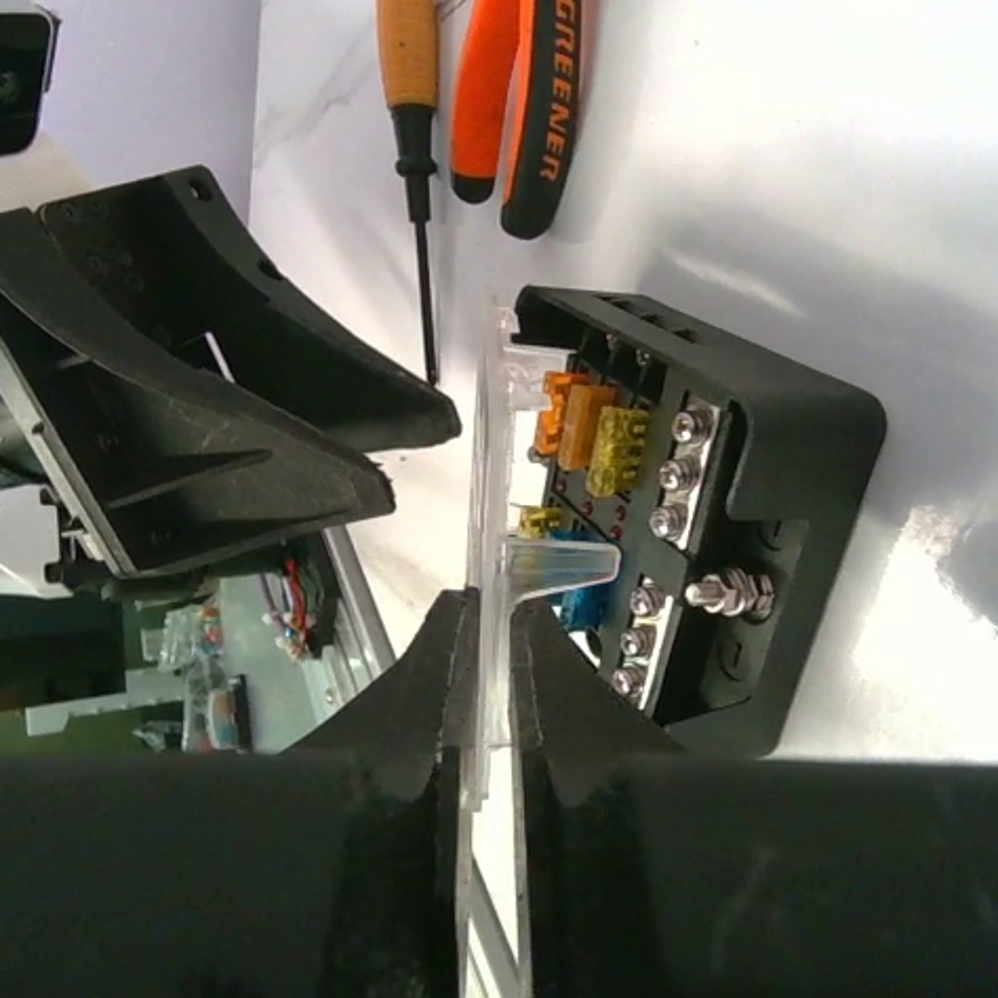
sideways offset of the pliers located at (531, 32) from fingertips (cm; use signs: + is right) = +1.1
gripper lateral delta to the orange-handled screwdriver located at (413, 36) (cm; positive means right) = -3.1
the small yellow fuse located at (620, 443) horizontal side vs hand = right
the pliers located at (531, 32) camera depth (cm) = 21.6
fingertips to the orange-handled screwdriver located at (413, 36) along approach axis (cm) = 25.1
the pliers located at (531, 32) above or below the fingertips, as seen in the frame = above
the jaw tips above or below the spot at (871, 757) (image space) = above
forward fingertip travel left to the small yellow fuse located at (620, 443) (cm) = 3.9
